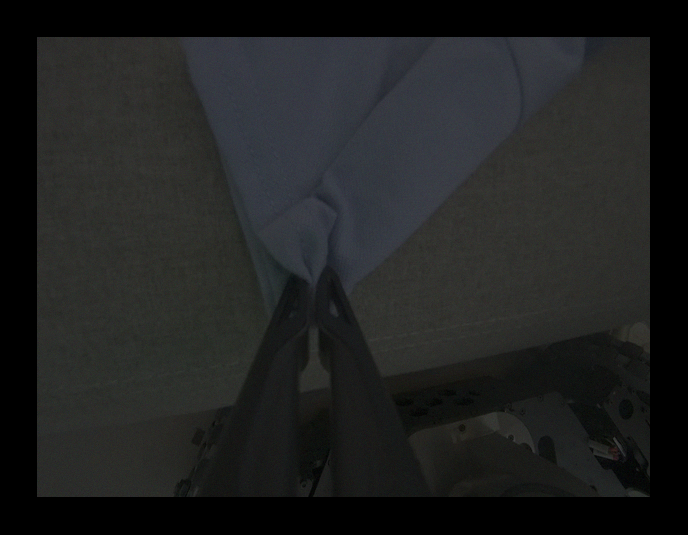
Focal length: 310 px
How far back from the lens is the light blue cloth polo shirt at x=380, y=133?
11.5 centimetres
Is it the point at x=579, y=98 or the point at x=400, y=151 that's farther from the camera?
the point at x=579, y=98
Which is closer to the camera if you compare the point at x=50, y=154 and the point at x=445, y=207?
the point at x=50, y=154
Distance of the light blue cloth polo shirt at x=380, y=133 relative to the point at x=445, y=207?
4.2 centimetres
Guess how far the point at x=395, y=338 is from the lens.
13.9 centimetres
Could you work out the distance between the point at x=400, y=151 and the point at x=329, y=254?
4.7 centimetres
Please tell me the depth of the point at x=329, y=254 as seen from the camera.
11.1 centimetres
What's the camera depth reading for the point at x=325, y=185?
11.1 centimetres
